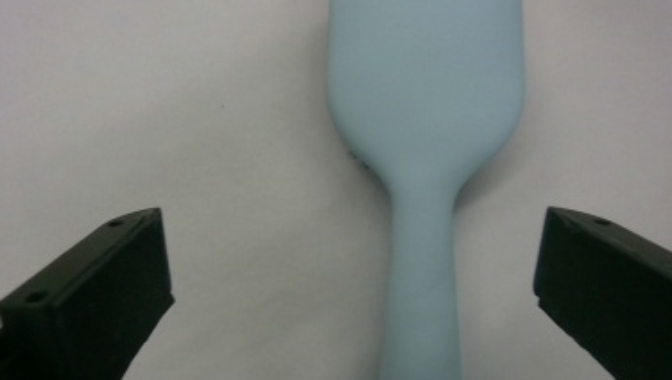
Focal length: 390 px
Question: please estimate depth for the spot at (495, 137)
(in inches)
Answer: It's roughly 5.7 in from the lens.

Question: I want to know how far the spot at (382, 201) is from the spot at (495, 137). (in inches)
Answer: That's roughly 2.0 in.

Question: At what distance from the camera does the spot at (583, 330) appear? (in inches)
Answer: It's about 3.1 in away.

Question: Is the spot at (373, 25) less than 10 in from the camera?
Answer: yes

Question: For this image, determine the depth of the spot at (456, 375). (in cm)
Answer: 12.9 cm or so.

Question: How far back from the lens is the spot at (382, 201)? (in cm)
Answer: Maybe 16.7 cm.

